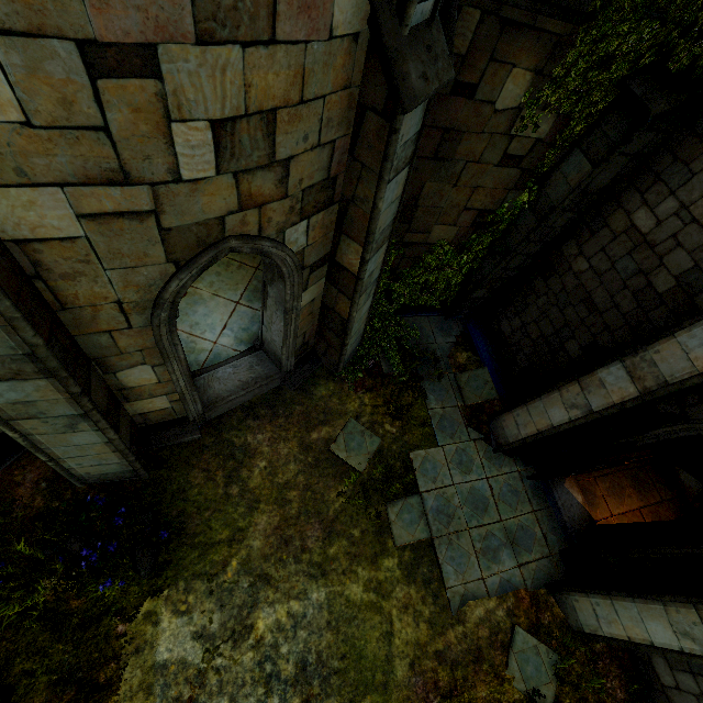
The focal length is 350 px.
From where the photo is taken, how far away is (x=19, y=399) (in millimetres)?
3480

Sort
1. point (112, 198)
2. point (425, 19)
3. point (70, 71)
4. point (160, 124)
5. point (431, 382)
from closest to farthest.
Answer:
1. point (70, 71)
2. point (160, 124)
3. point (112, 198)
4. point (425, 19)
5. point (431, 382)

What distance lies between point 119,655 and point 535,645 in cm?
630

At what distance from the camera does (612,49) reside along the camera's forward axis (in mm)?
4828

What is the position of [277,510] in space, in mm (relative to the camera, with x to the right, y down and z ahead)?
(-1328, 2843, 6297)

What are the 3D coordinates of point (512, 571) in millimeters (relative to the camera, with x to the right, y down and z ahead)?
(3008, 4117, 6570)

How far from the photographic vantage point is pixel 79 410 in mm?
3865

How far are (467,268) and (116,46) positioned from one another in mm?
7069

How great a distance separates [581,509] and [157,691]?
787cm

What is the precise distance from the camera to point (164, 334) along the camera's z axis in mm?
4168

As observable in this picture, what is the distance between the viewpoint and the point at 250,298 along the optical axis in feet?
26.5

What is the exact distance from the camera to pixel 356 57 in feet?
10.4

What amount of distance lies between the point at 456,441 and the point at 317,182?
19.2ft

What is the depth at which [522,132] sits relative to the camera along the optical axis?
5703mm

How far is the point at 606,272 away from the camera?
20.3 feet

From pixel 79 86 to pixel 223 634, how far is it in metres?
6.52

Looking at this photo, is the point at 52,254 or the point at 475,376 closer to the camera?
the point at 52,254

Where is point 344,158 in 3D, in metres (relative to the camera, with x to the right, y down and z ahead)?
(-0.08, -2.21, 4.03)

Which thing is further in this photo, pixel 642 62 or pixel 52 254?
pixel 642 62

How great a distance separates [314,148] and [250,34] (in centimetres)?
120

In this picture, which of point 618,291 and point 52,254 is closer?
point 52,254

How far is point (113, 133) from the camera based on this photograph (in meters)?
2.40

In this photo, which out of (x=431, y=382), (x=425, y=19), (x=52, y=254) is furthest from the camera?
(x=431, y=382)
